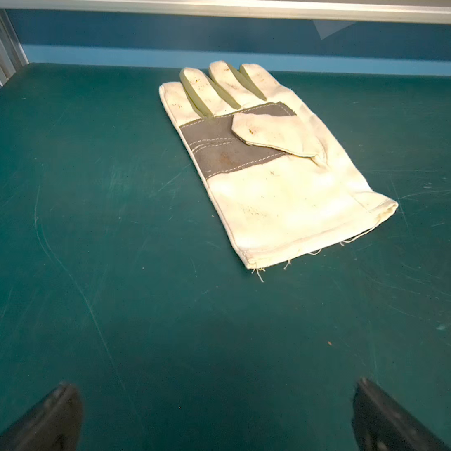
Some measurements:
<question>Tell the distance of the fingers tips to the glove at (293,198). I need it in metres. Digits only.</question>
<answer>0.148</answer>
